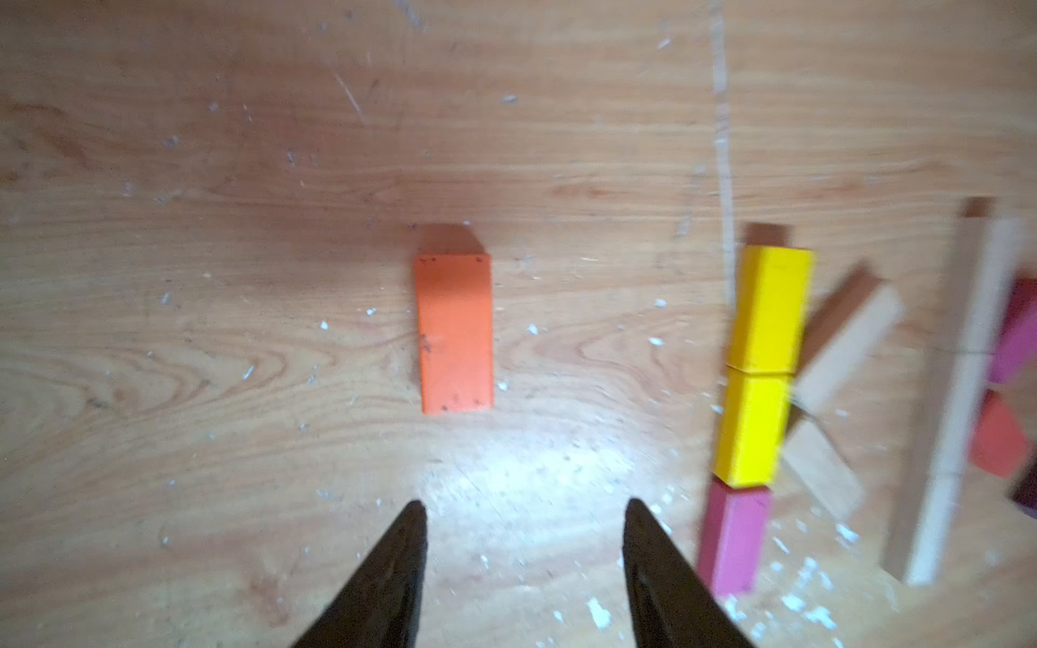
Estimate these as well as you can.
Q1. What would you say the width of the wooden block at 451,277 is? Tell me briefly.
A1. Roughly 2.9 cm.

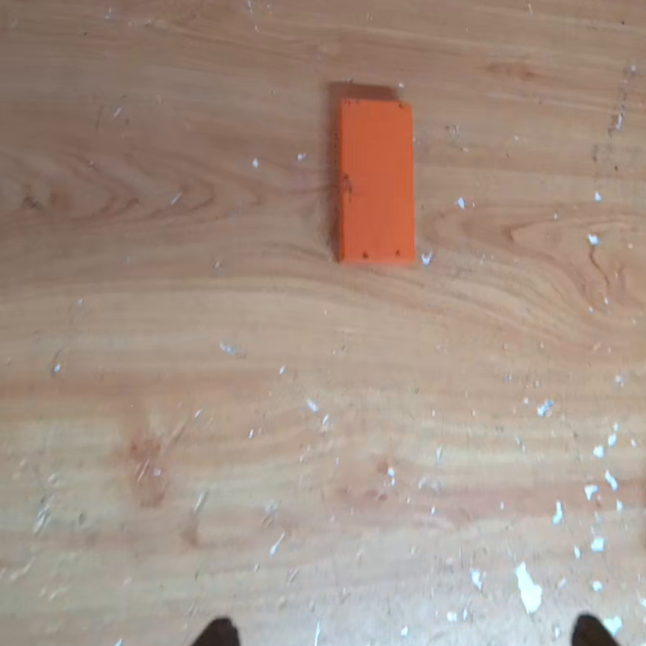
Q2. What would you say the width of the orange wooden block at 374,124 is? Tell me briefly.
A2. Roughly 2.9 cm.

